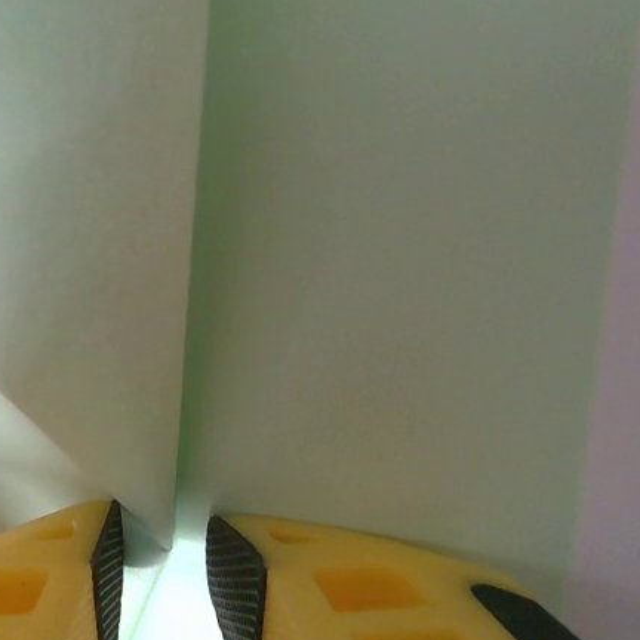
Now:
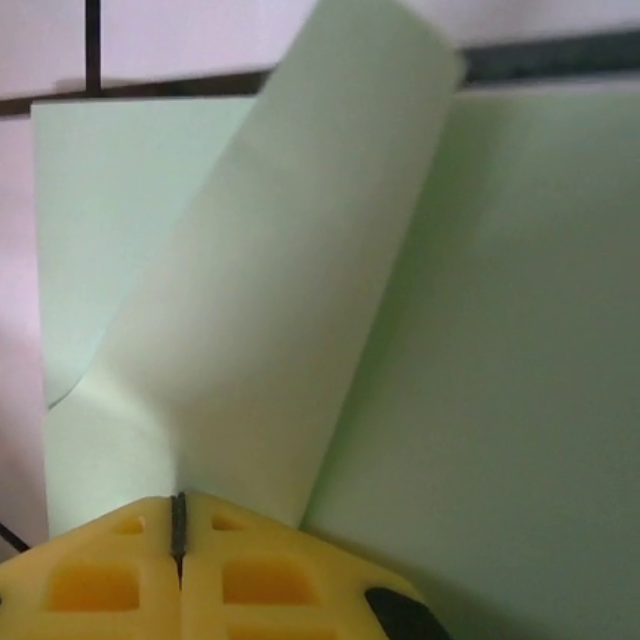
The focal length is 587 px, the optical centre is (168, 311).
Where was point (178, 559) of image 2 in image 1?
on the gripper
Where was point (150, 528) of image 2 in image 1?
on the gripper
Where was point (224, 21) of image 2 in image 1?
out of view
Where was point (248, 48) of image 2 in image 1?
out of view
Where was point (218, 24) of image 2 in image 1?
out of view
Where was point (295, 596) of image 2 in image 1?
on the gripper
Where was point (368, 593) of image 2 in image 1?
on the gripper
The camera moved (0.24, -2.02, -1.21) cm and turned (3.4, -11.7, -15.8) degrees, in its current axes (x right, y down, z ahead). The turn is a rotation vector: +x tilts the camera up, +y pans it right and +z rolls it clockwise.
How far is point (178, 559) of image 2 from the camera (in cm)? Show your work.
Match in image 1: it moves with the camera, so can't triangulate
Estimated depth ≈ 6.9 cm
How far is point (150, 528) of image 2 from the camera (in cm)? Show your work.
Match in image 1: it moves with the camera, so can't triangulate
Estimated depth ≈ 7.8 cm
